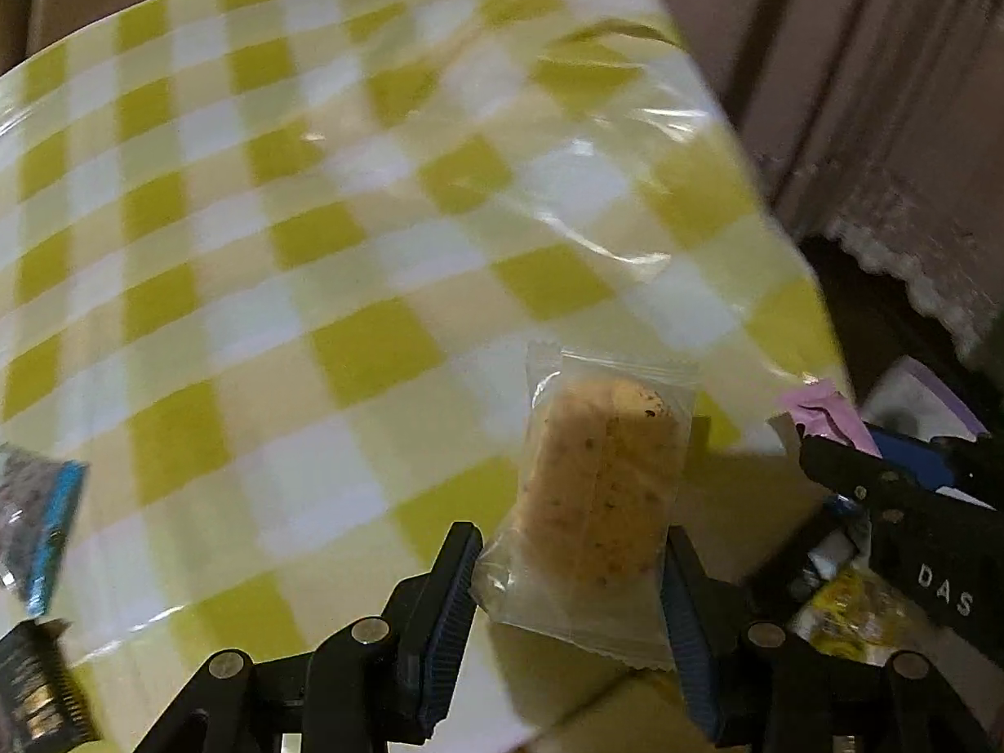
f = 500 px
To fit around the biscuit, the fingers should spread 3 centimetres.
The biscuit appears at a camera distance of 12 centimetres.
